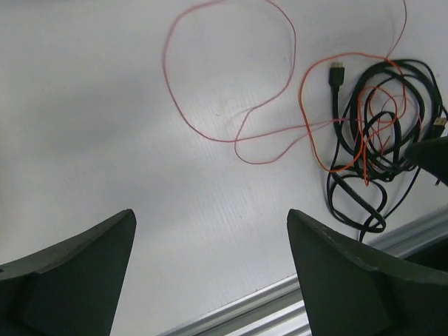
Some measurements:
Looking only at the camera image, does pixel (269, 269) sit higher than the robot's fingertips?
No.
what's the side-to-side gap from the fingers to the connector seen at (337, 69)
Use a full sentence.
Laterally, the connector seen at (337, 69) lies away from the gripper tips by 0.150 metres to the right.
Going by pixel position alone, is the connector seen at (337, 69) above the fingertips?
Yes.
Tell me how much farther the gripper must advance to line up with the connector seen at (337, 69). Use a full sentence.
The gripper's remaining advance to be level with the connector seen at (337, 69) is 0.221 metres.
